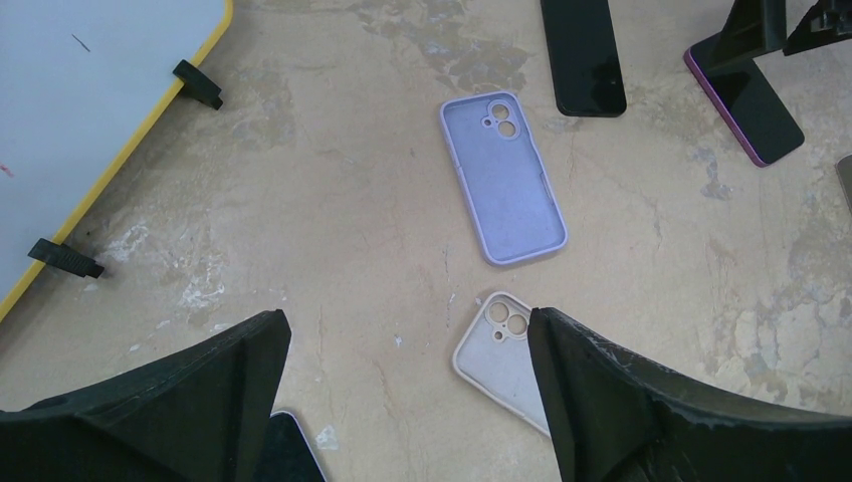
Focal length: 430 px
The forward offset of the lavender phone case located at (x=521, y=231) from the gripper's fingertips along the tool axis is 17.4 centimetres.
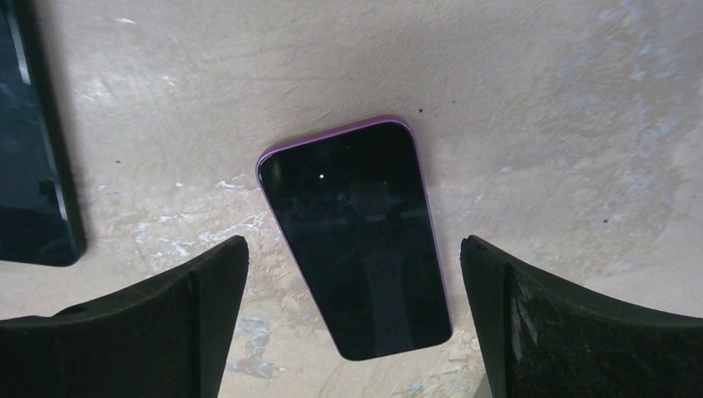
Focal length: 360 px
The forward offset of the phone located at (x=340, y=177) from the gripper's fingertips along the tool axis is 2.8 centimetres.
